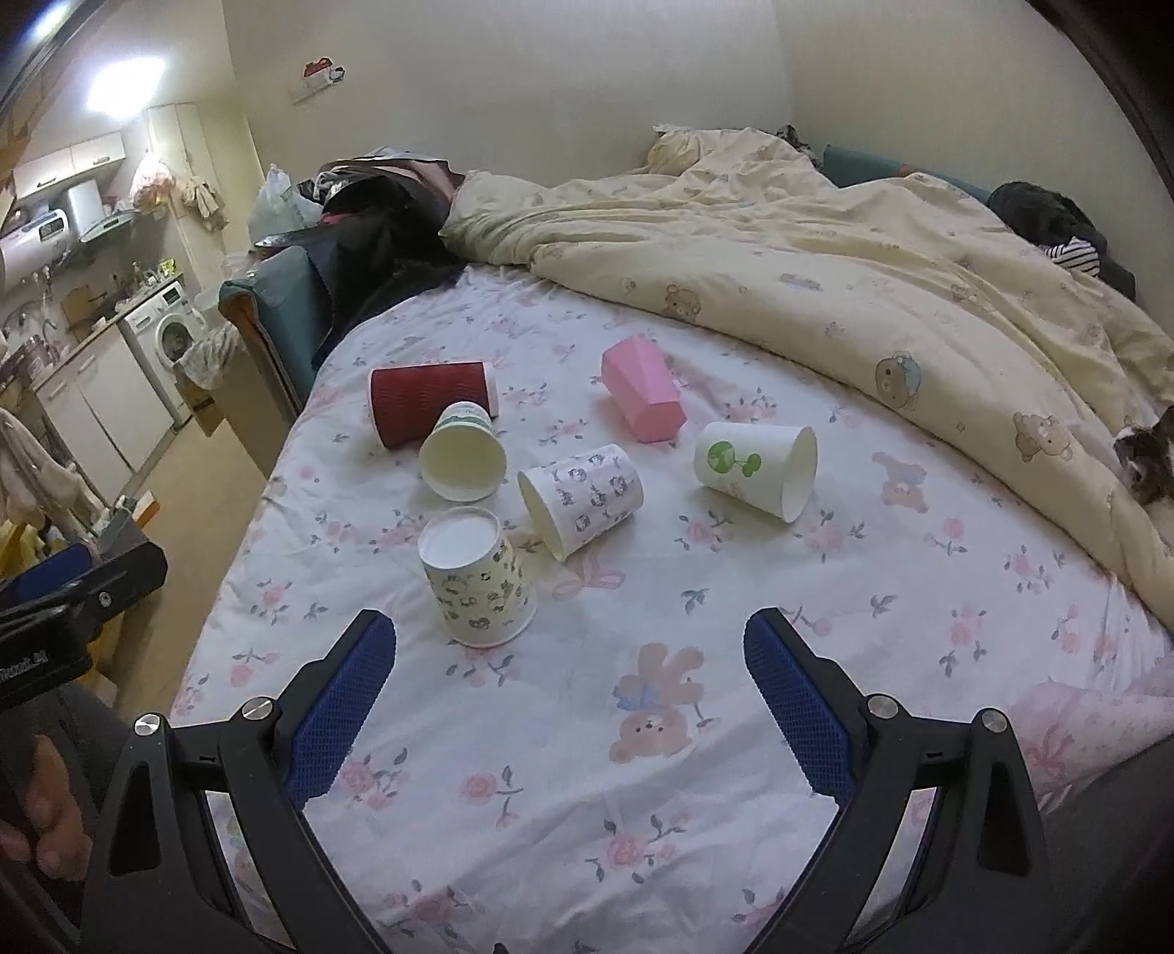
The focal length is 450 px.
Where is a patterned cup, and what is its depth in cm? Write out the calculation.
Position in the image: (462, 455)
Edge pixels: (431, 433), (503, 477)
Size in pixels = √((503 - 431)² + (477 - 433)²) = 84 px
Real size ≈ 7.0 cm
Distance from the camera = focal length × real size / size in pixels = 450 × 7.0 / 84 = 37.5 cm
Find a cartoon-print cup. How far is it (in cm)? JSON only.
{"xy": [483, 591], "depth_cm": 25.7}
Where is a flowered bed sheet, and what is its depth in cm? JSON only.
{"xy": [499, 800], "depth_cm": 20.0}
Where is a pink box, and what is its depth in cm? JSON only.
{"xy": [637, 379], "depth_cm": 39.7}
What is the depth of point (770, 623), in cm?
9.8
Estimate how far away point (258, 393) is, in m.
0.769
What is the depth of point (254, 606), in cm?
31.0
